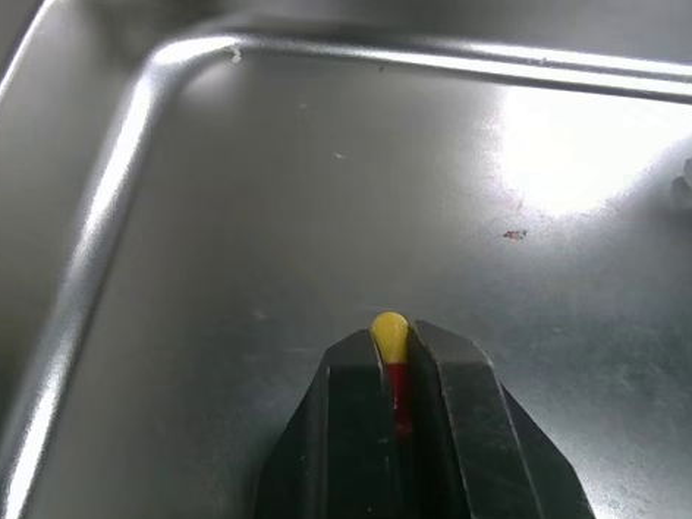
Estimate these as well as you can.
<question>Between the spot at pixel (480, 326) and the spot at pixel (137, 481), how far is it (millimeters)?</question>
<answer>66</answer>
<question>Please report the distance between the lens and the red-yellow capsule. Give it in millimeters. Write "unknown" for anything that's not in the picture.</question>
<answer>104</answer>
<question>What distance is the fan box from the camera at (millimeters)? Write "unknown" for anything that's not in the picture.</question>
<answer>unknown</answer>
